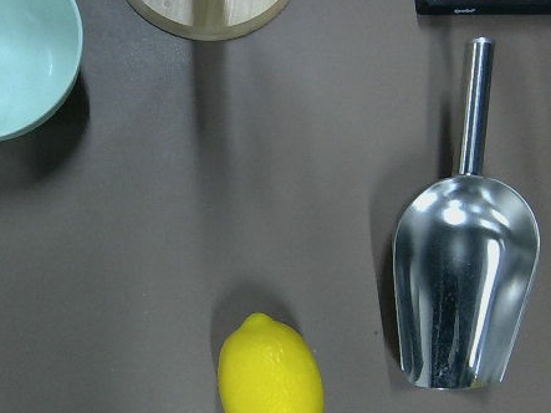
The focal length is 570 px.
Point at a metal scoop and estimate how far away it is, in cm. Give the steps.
Pixel: (464, 253)
Edges: (413, 202), (538, 233)
Size in pixels = √((538 − 413)² + (233 − 202)²) = 129 px
Actual size ≈ 8.5 cm
Distance from the camera = focal length × actual size / size in pixels = 570 × 8.5 / 129 = 37.6 cm
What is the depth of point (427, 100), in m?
0.436
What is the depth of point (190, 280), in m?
0.406
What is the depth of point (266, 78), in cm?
43.3
